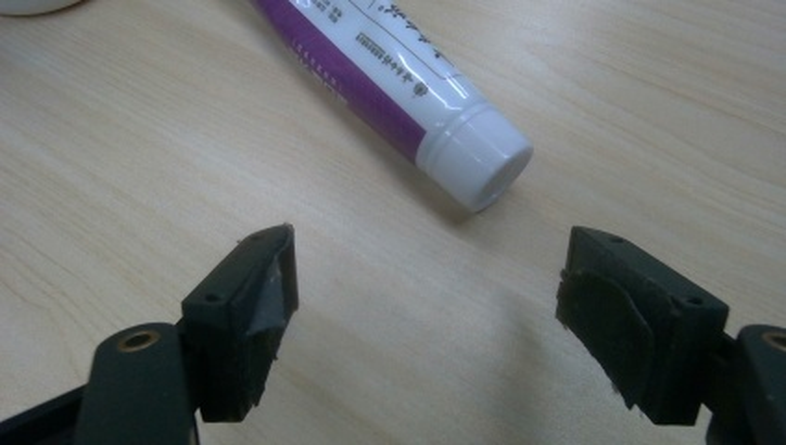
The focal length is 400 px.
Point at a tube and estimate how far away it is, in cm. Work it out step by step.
Location: (356, 41)
Opposite edges: (360, 113), (428, 45)
Span in the image = √((428 - 360)² + (113 - 45)²) = 96 px
Actual span ≈ 3.0 cm
Distance from the camera = focal length · actual span / span in the image = 400 · 3.0 / 96 = 12.5 cm
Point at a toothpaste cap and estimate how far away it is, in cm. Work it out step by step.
Location: (479, 162)
Opposite edges: (449, 191), (510, 123)
Span in the image = √((510 - 449)² + (191 - 123)²) = 91 px
Actual span ≈ 2.6 cm
Distance from the camera = focal length · actual span / span in the image = 400 · 2.6 / 91 = 11.4 cm
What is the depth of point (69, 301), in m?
0.12
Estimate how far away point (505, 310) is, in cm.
12.2
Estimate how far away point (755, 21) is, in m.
0.18
